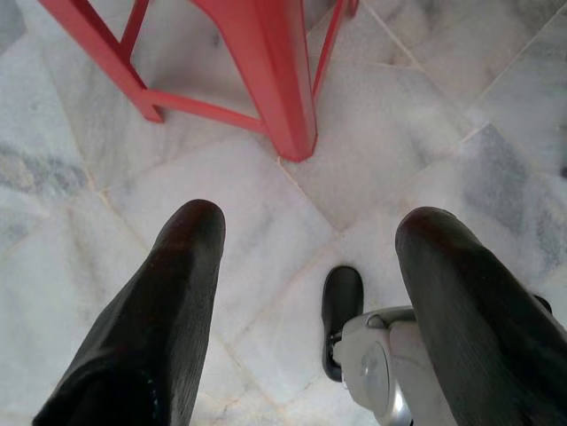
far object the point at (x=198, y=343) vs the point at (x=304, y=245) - The point at (x=304, y=245).
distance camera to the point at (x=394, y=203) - 63.0cm.
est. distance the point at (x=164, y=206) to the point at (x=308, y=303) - 31.7cm.
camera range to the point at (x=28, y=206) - 69.0cm.
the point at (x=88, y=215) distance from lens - 67.8cm.
